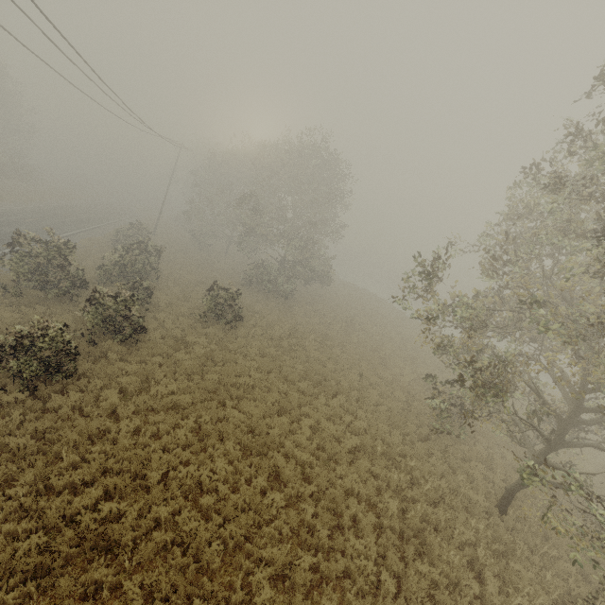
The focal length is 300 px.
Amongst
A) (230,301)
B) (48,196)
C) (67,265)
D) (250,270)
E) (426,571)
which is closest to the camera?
(426,571)

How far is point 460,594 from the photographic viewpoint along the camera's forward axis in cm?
806

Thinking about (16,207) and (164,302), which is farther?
(16,207)

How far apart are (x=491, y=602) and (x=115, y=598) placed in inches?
361

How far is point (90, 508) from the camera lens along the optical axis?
24.0ft

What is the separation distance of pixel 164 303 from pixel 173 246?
18.6 metres

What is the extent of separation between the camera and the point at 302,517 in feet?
28.6

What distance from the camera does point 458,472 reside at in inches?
472

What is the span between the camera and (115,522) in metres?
6.68

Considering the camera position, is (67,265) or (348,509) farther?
(67,265)

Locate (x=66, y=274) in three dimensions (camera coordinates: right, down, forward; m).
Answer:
(-11.76, -1.39, 15.09)

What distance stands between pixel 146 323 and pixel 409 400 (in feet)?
49.9

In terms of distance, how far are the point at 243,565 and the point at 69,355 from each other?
27.7 feet

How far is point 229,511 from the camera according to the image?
26.3ft

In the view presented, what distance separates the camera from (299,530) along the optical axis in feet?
27.8

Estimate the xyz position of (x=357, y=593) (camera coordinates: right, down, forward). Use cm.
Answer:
(136, 713, 742)

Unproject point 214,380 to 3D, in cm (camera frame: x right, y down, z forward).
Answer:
(-394, 348, 1348)

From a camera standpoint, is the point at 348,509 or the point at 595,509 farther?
the point at 348,509

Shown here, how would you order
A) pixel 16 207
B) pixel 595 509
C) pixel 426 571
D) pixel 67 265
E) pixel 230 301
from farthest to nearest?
pixel 16 207 → pixel 230 301 → pixel 67 265 → pixel 426 571 → pixel 595 509

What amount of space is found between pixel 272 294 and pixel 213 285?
31.1 ft

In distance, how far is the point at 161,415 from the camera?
35.0 ft

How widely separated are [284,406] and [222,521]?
529cm
